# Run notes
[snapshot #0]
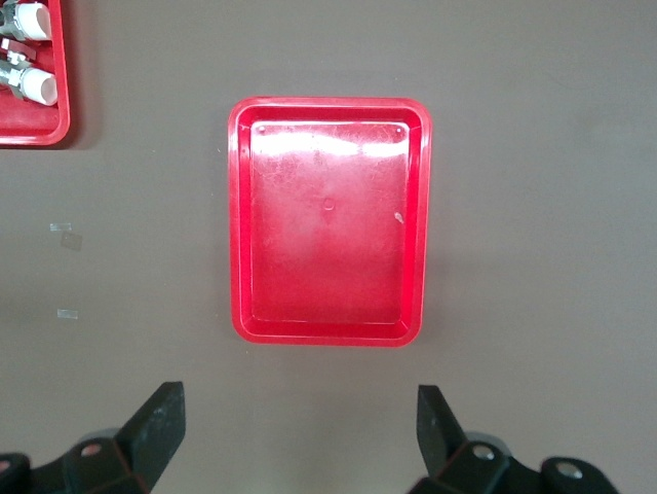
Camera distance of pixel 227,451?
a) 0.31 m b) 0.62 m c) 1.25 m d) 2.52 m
b) 0.62 m
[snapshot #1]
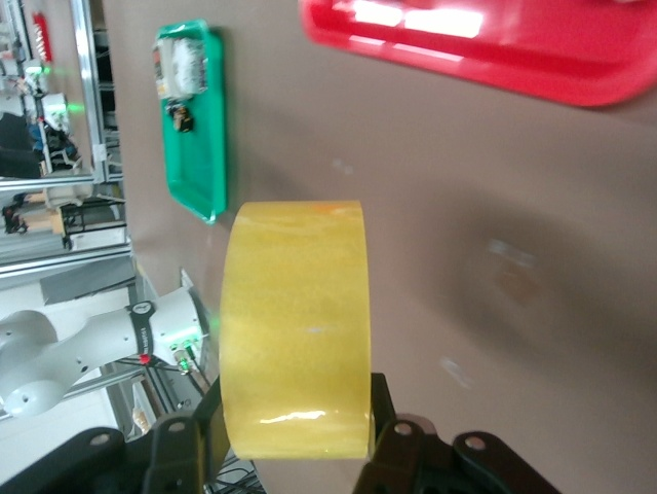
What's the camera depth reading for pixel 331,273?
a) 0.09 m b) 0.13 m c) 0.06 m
b) 0.13 m
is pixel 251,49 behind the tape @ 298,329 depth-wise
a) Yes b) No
a) Yes
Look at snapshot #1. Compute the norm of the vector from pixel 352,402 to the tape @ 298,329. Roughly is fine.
0.03 m
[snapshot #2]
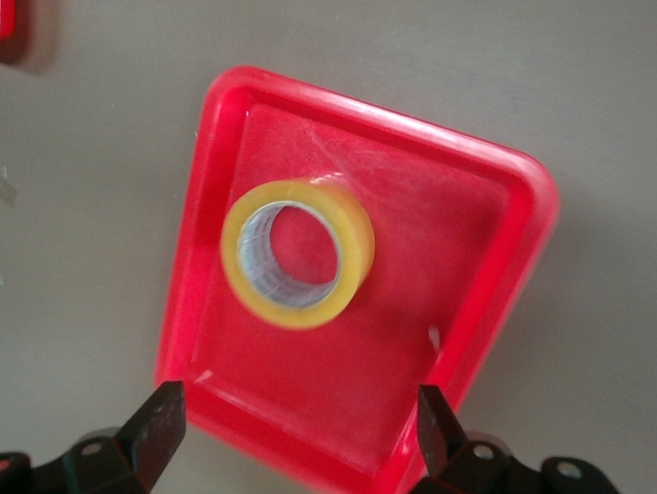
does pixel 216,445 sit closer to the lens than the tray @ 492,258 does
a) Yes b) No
b) No
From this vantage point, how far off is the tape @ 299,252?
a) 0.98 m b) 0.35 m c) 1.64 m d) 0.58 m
b) 0.35 m
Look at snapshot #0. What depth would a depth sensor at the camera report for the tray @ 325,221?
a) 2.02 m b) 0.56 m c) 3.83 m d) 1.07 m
b) 0.56 m
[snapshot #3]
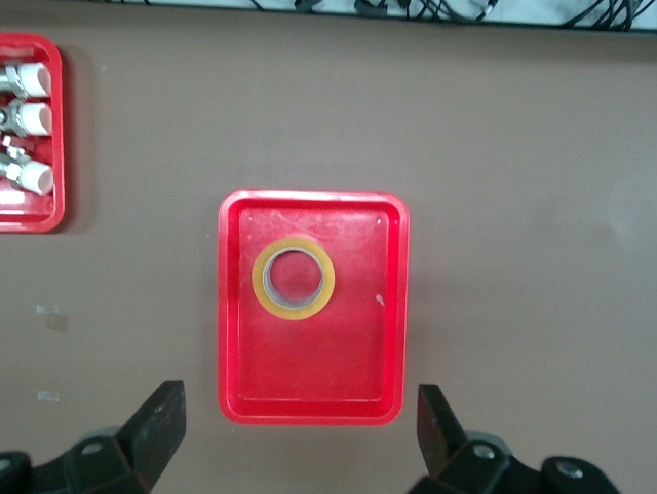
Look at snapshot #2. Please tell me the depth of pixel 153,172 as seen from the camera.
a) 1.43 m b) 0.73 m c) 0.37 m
c) 0.37 m
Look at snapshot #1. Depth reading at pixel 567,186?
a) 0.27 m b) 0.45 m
a) 0.27 m
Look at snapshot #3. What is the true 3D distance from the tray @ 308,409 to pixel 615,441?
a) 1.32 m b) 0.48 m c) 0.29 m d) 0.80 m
b) 0.48 m
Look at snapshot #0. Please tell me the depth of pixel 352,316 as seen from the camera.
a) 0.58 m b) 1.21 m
a) 0.58 m
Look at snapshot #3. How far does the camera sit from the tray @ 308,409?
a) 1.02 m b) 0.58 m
b) 0.58 m
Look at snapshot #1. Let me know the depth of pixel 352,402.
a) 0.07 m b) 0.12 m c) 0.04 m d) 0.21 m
b) 0.12 m
